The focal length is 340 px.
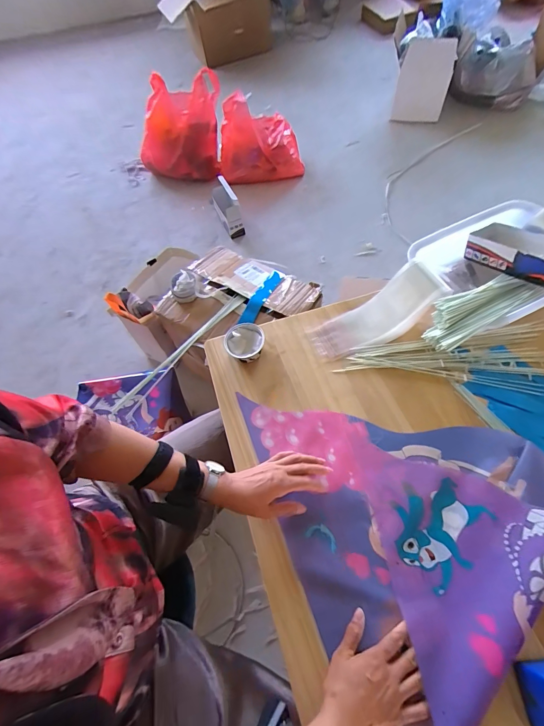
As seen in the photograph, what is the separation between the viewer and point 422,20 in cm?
204.9

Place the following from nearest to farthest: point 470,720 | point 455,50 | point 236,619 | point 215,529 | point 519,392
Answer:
point 470,720
point 519,392
point 236,619
point 215,529
point 455,50

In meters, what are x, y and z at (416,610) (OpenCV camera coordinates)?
(0.212, 0.364, 0.462)

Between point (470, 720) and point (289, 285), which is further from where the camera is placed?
point (289, 285)

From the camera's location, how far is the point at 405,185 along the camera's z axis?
1.836m

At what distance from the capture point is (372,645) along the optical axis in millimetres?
441

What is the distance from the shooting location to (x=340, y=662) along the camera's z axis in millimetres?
419

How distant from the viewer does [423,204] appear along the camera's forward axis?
5.839 feet

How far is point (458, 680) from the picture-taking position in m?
0.406

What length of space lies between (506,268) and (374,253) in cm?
96.2

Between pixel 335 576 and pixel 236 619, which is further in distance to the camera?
pixel 236 619

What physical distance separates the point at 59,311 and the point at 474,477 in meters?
1.742

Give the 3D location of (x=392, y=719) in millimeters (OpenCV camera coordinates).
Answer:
(153, 451, 388)

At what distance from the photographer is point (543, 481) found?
52.8 centimetres

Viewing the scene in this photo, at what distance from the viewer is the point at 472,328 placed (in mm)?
588

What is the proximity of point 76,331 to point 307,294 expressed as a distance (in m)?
1.049

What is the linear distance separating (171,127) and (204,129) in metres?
0.178

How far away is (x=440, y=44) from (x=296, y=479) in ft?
8.684

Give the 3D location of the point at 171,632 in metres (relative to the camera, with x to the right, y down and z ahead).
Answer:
(-0.163, 0.436, 0.513)

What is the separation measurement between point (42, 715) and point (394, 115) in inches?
107.77

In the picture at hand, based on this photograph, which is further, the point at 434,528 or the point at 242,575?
the point at 242,575

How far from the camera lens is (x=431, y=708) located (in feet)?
1.308

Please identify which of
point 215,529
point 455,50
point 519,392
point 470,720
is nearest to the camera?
point 470,720
